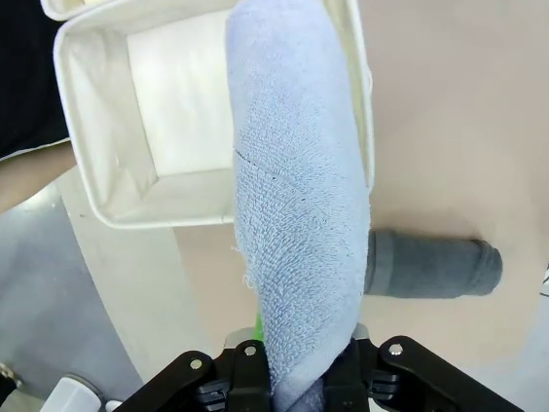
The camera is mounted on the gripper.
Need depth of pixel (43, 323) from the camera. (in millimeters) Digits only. 2072
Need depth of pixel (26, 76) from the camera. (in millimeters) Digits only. 346
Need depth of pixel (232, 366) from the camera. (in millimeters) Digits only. 101
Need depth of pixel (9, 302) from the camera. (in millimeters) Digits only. 2063
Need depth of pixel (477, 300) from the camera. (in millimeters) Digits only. 490
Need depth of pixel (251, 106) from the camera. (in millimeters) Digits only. 135
